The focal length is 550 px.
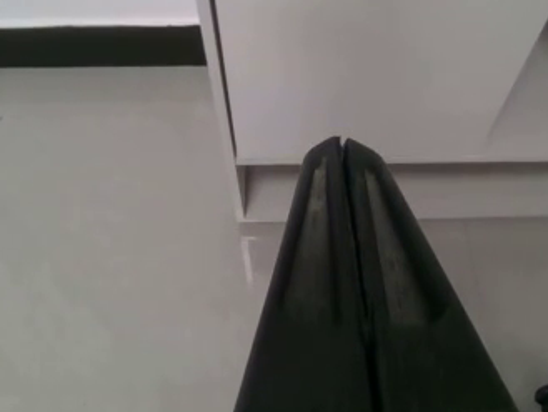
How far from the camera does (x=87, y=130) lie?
62.5cm

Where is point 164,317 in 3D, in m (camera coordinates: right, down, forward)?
(-0.103, 0.104, 0.524)

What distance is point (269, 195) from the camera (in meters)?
0.567

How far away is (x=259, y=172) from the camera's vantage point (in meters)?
0.578

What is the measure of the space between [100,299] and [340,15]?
0.354 m

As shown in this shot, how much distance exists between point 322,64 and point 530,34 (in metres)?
0.138

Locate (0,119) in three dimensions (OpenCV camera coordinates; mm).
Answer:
(-312, -100, 633)

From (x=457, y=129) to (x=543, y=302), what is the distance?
0.214m

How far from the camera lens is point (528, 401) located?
0.486 m

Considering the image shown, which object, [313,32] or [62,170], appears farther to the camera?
[62,170]

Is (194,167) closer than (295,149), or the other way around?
(295,149)

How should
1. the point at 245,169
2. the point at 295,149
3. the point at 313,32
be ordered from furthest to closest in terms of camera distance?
1. the point at 245,169
2. the point at 295,149
3. the point at 313,32

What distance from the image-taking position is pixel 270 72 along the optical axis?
37.7 cm

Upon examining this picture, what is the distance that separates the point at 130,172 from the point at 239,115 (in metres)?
0.225

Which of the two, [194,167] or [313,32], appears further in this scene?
[194,167]

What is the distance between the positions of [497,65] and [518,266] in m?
0.249

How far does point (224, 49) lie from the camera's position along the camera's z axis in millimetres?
359

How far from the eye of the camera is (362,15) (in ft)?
1.102

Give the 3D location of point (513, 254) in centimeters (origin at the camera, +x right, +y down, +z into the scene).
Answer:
(24.2, 4.9, 54.8)

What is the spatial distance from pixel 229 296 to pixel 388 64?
274 mm

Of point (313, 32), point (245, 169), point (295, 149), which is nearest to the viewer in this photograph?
point (313, 32)

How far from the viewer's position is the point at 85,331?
0.520 meters

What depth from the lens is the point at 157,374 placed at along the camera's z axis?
0.501 m
